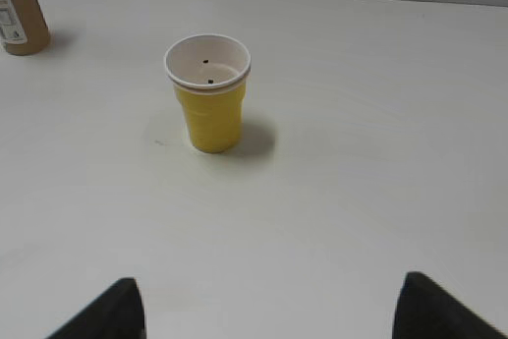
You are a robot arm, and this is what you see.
Operator: Can you tell me how I should move the hand, sideways, vertically and forward or back, to get to the paper cup?
Robot: Left by 0.045 m, up by 0.003 m and forward by 0.289 m
